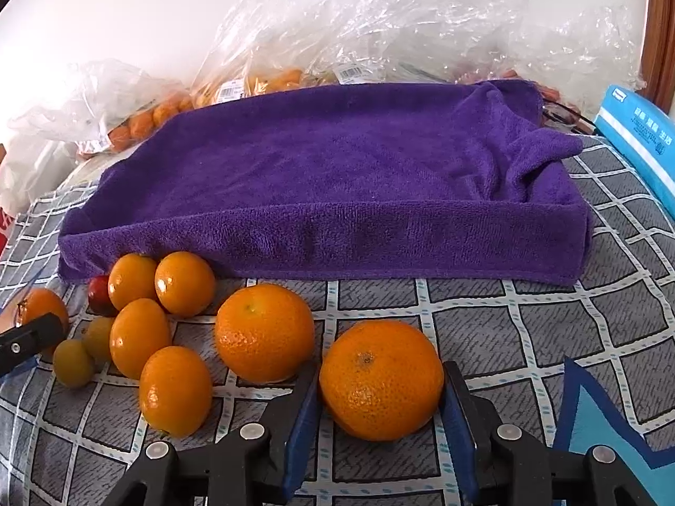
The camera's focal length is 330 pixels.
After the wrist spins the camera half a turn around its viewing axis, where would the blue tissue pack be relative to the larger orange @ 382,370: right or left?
Left
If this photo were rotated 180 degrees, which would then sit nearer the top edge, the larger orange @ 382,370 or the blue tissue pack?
The larger orange
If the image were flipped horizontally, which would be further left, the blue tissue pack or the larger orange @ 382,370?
The blue tissue pack
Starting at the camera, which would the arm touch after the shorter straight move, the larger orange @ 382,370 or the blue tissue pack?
The larger orange
